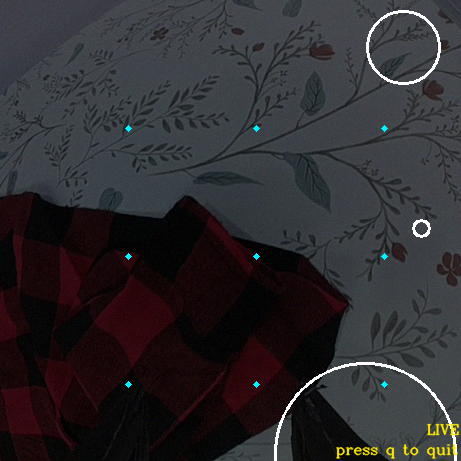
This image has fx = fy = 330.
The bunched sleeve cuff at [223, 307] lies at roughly 14 cm from the camera.
